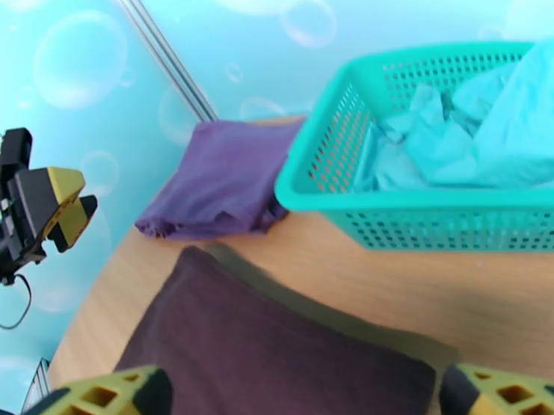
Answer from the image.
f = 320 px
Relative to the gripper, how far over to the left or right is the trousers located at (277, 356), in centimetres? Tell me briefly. 2.6 cm to the left, roughly.
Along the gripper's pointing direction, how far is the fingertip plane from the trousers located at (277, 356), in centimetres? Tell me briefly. Around 11.0 cm forward.
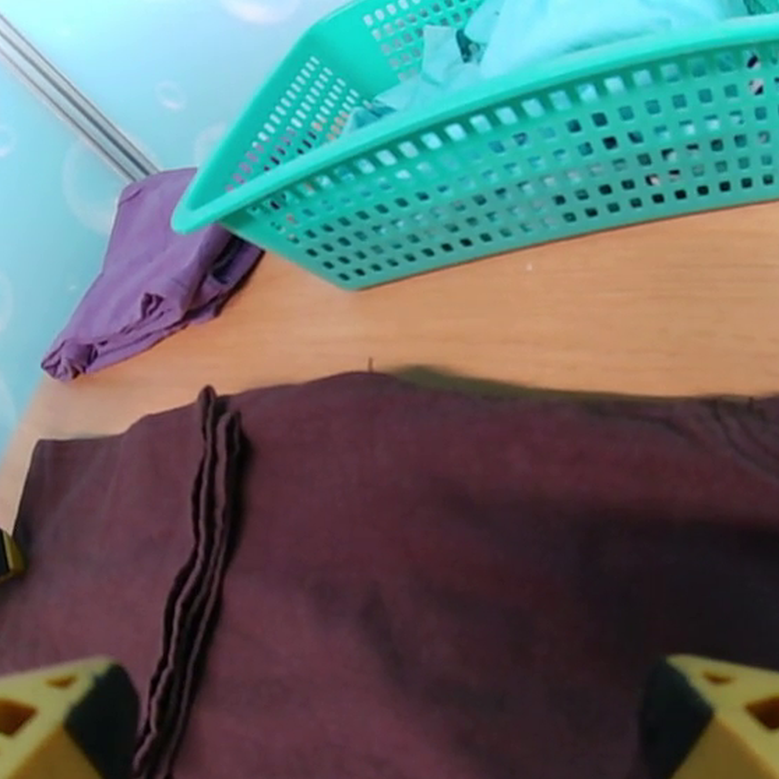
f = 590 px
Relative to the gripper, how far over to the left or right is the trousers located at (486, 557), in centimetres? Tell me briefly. 2.9 cm to the right, roughly.
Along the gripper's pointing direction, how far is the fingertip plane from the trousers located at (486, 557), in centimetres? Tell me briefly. Around 8.3 cm forward.
